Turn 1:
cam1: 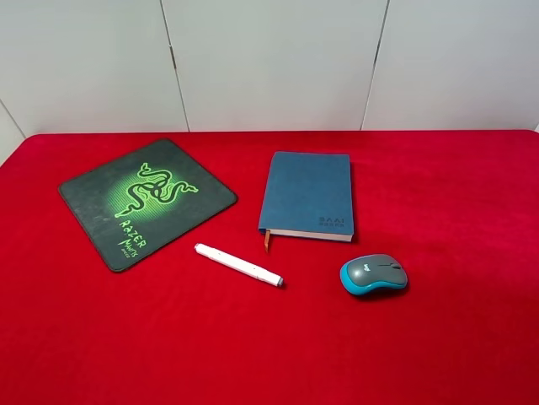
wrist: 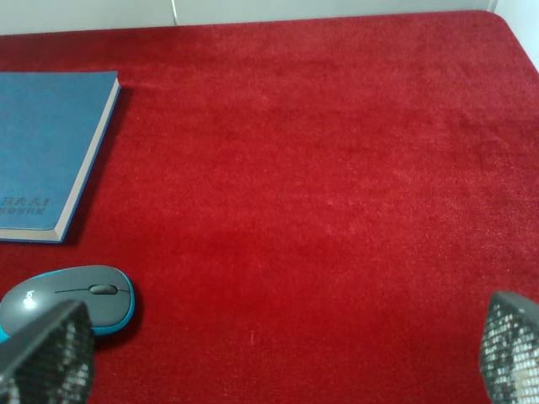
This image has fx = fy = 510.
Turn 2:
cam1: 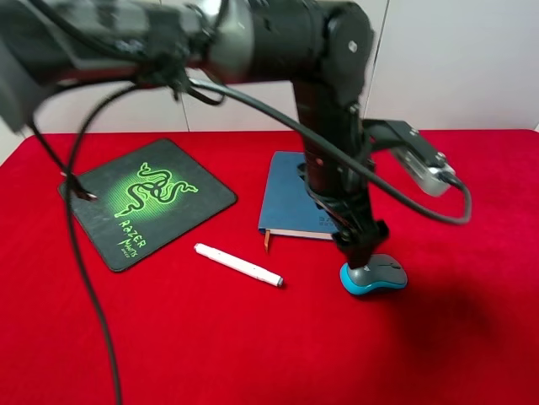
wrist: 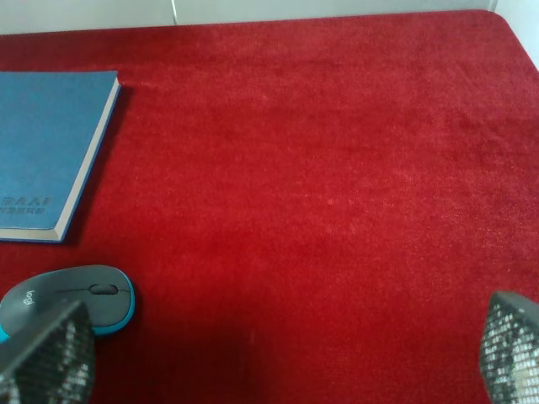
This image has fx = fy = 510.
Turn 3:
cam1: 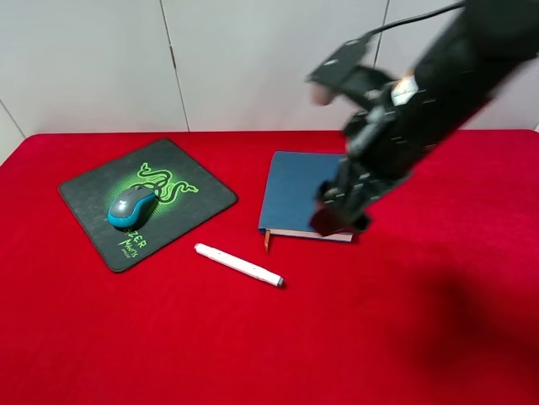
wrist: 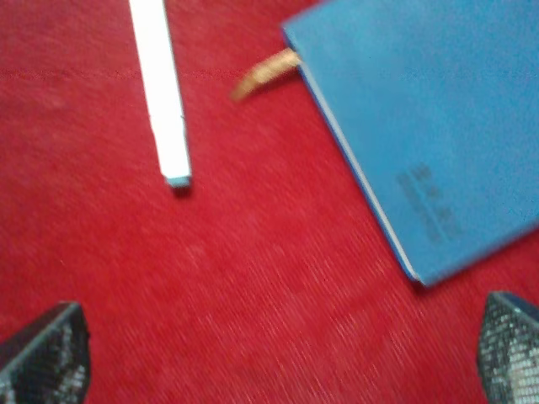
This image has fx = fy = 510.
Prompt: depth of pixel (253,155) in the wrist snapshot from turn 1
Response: 48.9 centimetres

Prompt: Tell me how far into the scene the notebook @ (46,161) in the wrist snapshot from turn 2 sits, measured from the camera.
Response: 46.4 centimetres

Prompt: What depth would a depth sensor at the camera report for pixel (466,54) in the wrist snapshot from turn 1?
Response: 57.0 centimetres

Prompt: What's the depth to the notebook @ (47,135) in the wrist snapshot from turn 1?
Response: 48.7 centimetres

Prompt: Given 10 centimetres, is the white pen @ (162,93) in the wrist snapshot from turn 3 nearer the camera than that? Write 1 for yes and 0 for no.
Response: 0

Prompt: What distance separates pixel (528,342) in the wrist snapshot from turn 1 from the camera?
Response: 10.0 centimetres

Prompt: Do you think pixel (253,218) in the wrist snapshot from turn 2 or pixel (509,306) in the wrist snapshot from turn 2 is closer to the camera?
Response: pixel (509,306) in the wrist snapshot from turn 2

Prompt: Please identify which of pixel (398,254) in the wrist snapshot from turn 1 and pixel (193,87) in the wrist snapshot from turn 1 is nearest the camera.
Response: pixel (398,254) in the wrist snapshot from turn 1

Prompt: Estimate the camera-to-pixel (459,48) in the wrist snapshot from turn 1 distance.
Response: 57.9 centimetres

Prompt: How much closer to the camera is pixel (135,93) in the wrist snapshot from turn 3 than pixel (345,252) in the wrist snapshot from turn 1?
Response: 12.3 centimetres

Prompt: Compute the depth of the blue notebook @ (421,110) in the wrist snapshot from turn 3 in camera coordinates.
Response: 26.7 centimetres

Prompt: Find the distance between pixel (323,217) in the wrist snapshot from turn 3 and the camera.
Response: 28.5 centimetres

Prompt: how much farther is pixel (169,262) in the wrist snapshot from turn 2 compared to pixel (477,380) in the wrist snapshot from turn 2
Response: 7.4 centimetres

